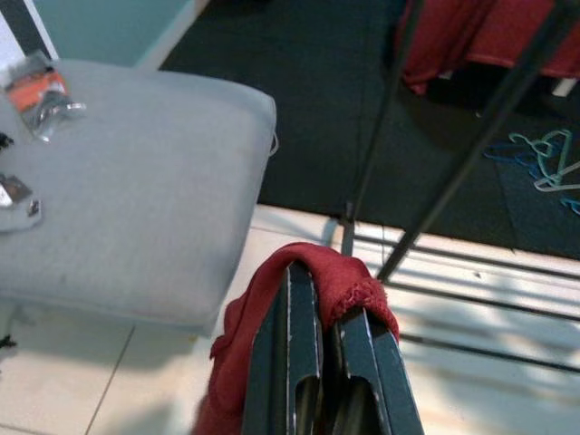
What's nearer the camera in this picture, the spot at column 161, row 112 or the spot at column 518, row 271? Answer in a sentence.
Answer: The closer one is the spot at column 161, row 112.
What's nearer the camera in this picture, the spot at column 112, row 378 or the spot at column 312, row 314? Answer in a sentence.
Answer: The closer one is the spot at column 312, row 314.
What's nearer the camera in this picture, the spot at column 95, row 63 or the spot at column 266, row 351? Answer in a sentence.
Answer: The closer one is the spot at column 266, row 351.
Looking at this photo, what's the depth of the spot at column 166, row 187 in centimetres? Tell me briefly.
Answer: Maybe 61.0 cm.
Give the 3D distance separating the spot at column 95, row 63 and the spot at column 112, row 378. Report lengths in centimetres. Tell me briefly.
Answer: Best guess: 68.5 cm.
